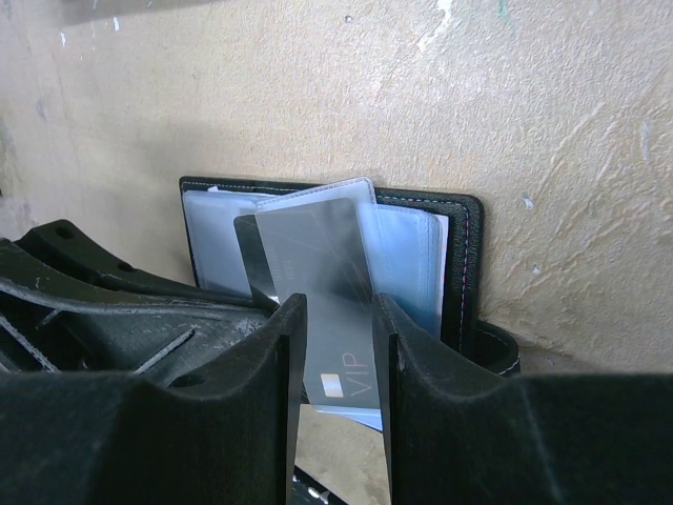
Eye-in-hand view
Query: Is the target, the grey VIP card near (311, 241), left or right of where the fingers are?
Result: Left.
